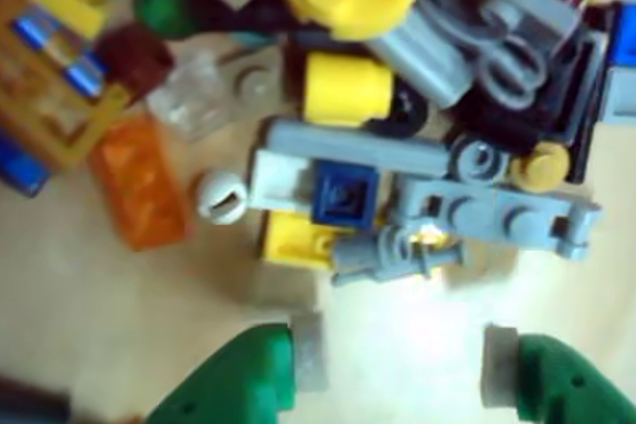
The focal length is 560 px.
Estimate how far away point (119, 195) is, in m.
0.086
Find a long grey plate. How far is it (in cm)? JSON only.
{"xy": [429, 206], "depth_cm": 9.4}
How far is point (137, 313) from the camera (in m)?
0.098
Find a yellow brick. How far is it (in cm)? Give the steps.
Position in the image: (294, 238)
Endpoints: (265, 235), (331, 245)
Apparent size = sqrt((331 - 265)**2 + (245 - 235)**2) = 67 px
True size ~ 1.1 cm
Depth = focal length * true size / apparent size = 560 * 1.1 / 67 = 9.2 cm
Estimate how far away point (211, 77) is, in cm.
8.5
